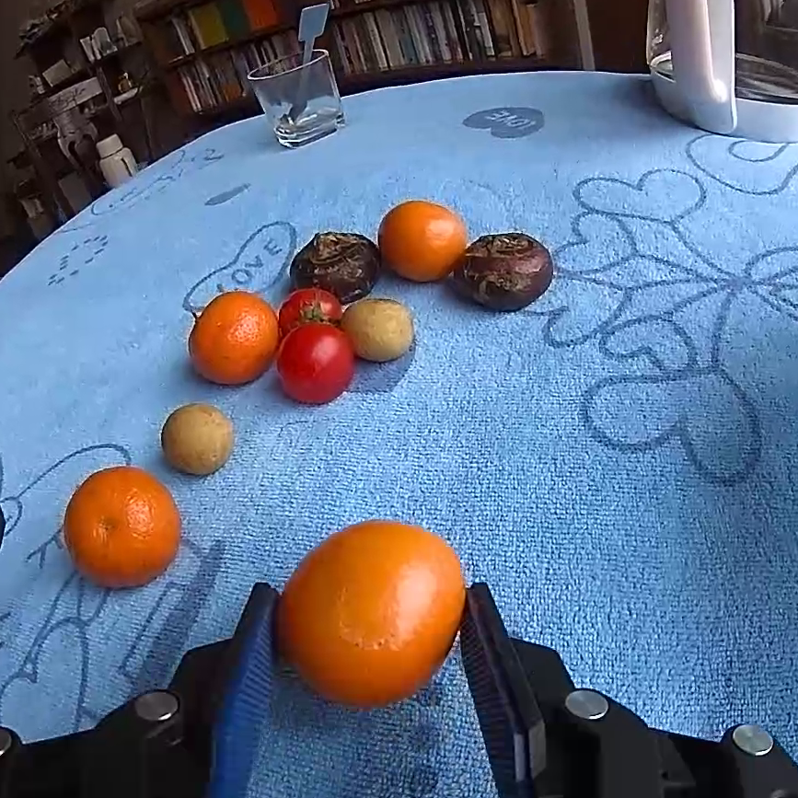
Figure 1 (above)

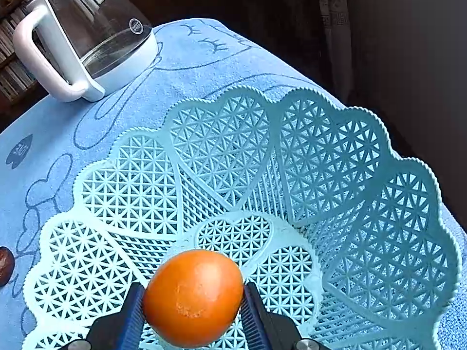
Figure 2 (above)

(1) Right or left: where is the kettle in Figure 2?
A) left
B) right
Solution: A
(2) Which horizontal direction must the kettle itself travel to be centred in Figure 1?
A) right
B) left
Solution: B
